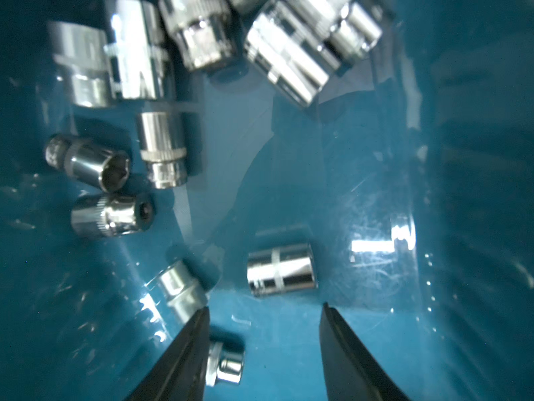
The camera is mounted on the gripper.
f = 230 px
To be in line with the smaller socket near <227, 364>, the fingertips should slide 0.8 inches left.
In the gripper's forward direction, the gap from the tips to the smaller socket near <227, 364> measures 0.2 inches.
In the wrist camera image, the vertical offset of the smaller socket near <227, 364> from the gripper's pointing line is 1.6 inches down.
